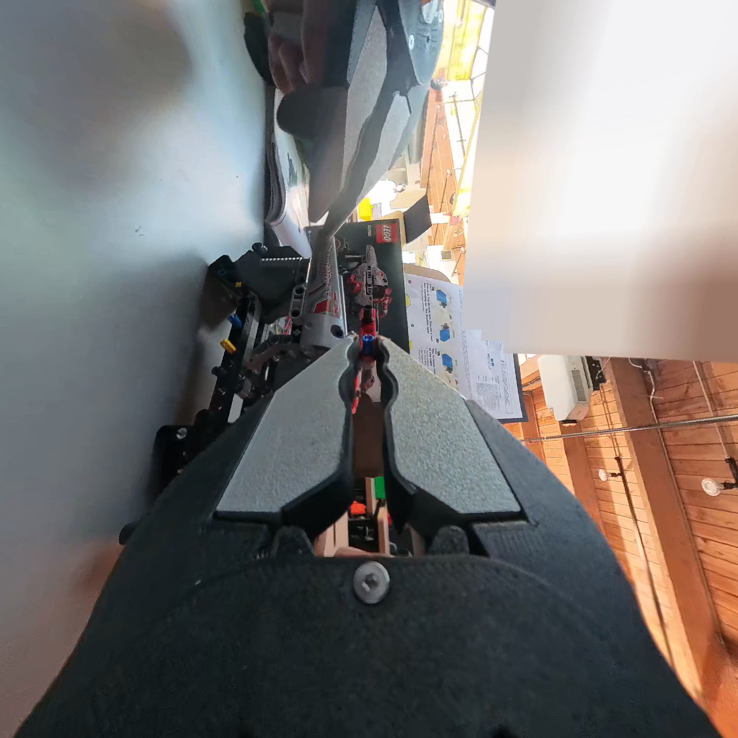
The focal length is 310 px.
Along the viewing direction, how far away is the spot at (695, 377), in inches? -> 103.7in
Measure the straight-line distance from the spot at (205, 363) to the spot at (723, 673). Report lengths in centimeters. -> 448.7cm
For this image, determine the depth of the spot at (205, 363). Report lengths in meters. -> 0.187m
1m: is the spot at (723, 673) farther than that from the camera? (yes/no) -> yes
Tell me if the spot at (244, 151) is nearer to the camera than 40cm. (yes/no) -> yes
